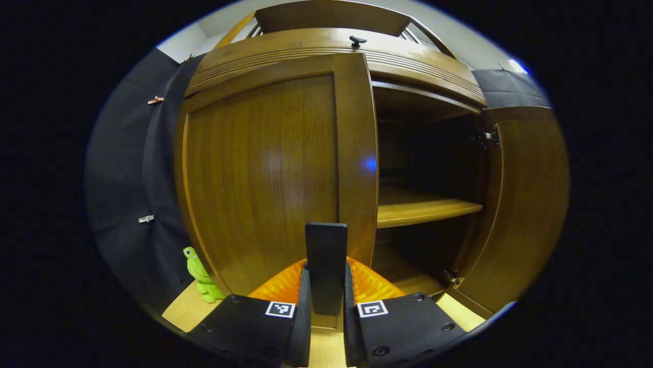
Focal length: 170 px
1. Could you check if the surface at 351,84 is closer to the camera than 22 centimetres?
Yes.
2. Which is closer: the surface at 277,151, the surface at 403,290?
surface at 277,151
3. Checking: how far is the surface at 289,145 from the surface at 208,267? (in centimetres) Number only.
27.4
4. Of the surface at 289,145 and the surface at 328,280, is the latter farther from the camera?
No.
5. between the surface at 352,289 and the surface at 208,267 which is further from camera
surface at 208,267
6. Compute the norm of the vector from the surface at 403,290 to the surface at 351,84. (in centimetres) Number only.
51.3
